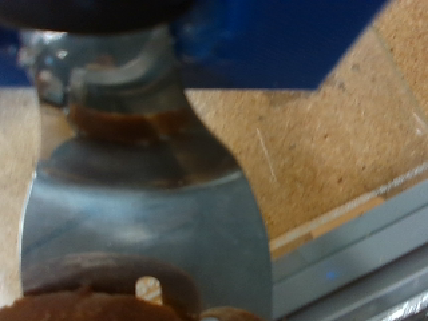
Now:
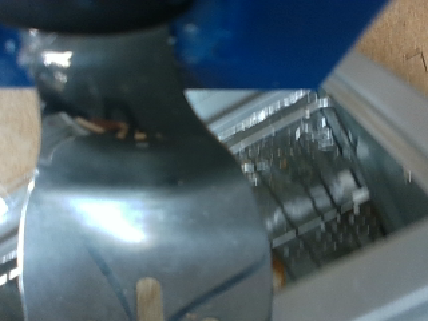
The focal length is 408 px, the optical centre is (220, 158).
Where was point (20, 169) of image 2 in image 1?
out of view
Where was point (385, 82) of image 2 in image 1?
out of view
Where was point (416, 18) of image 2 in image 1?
out of view
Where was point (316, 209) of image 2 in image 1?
out of view
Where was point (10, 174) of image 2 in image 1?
out of view
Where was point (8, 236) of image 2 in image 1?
out of view
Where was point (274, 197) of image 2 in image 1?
out of view
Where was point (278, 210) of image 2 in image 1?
out of view
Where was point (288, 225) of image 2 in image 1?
out of view
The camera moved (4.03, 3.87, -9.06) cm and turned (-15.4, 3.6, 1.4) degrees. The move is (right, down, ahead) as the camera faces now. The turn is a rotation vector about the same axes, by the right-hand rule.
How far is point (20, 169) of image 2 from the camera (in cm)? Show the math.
Same point in image 1: out of view, so can't triangulate
Depth by eye ≈ 35.8 cm
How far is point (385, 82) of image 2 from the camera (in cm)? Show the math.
Same point in image 1: out of view, so can't triangulate
Depth by eye ≈ 19.4 cm
